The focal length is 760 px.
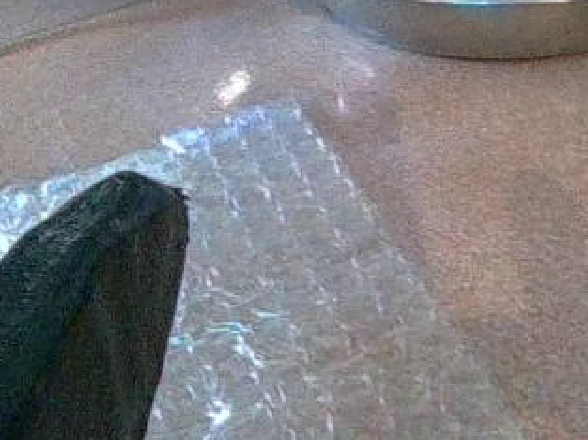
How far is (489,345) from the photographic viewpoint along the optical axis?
0.492 ft

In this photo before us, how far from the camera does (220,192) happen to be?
0.208 meters

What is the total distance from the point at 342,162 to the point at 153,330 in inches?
4.92

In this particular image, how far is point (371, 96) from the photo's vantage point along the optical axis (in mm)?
229

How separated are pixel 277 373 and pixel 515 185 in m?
0.076

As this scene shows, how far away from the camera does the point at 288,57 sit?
0.260 metres

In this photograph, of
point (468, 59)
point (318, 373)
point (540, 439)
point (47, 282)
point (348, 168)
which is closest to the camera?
point (47, 282)

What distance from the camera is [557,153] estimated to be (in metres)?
0.190

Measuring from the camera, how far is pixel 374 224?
0.185 m

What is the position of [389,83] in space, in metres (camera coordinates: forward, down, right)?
(0.232, -0.043, 0.030)

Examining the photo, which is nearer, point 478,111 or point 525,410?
point 525,410

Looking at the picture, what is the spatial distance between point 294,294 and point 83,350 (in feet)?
0.339

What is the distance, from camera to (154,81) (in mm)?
267

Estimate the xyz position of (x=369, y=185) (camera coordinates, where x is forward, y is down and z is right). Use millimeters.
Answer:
(197, -9, 20)

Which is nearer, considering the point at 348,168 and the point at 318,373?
the point at 318,373

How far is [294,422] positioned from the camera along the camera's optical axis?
0.148m

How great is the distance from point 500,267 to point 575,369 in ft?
0.101

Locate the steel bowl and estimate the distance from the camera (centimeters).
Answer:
(528, 17), 20.9 centimeters
